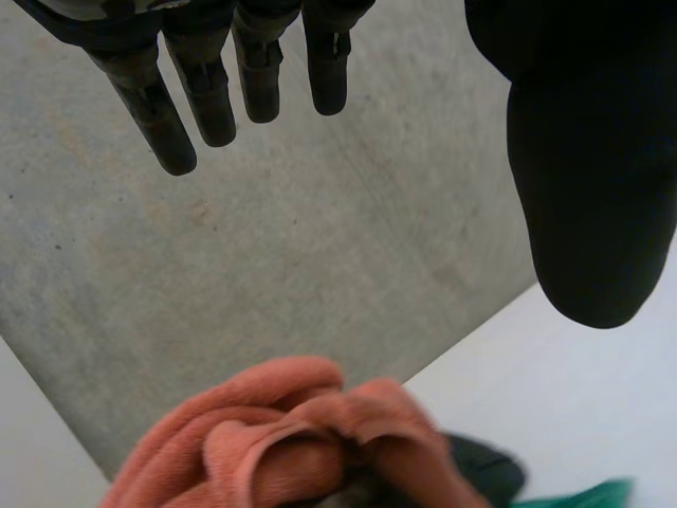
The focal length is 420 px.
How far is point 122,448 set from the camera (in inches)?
23.75

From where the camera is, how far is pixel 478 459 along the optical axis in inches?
13.51

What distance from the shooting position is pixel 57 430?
57.8 cm

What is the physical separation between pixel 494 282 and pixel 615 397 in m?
0.347

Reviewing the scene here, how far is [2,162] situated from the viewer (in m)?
0.570

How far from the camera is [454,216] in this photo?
709 millimetres

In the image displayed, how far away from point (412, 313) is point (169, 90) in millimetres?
514

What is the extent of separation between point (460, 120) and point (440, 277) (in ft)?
0.901

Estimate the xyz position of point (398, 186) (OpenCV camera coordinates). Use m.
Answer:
(0.098, -0.118, 0.691)

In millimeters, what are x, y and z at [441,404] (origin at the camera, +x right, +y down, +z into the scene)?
(137, 198, 555)

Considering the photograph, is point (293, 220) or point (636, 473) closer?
point (636, 473)

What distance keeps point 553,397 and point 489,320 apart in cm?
28.1

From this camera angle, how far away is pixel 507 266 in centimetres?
72.7

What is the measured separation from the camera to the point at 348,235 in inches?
26.51

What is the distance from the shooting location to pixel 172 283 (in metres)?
0.620

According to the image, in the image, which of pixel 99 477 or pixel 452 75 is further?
pixel 452 75
